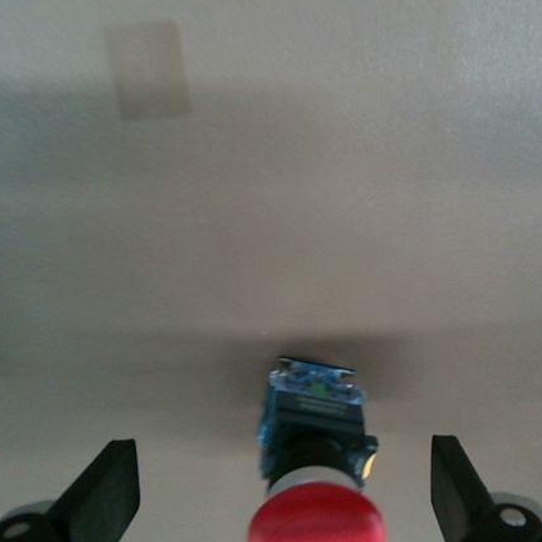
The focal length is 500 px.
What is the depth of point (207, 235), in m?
0.177
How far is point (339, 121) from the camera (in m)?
0.167
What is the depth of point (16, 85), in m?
0.157
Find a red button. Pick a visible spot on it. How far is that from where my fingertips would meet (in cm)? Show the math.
Where the fingertips would meet: pixel (287, 449), depth: about 16.4 cm
Red button: pixel (316, 522), depth: about 12.7 cm
Forward = object depth - fingertip depth = 12.7 - 16.4 = -3.7 cm
Right of the fingertips: about 1.0 cm
Down from the fingertips: about 0.5 cm
Distance = sqrt(forward^2 + right^2 + down^2) = sqrt((-3.7)^2 + 1.0^2 + 0.5^2) = 3.9 cm
